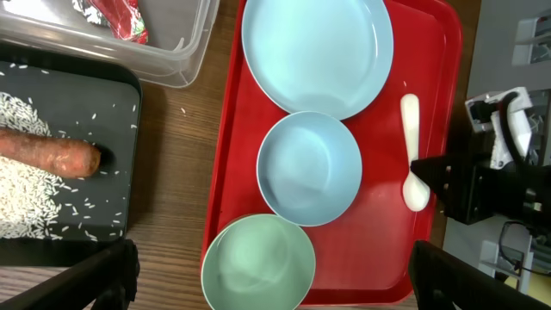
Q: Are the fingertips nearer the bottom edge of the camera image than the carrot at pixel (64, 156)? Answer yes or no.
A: Yes.
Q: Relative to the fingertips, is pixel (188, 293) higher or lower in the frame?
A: Pixel (188, 293) is lower in the frame.
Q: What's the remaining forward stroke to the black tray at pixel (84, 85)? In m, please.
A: Close to 0.203 meters.
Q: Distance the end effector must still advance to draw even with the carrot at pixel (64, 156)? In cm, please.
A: It's 14.3 centimeters.
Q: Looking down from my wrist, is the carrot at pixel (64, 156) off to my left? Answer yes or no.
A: Yes.
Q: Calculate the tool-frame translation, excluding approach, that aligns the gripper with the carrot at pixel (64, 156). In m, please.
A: Shift 0.183 meters to the left and 0.033 meters down.
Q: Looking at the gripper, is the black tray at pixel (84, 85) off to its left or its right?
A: left
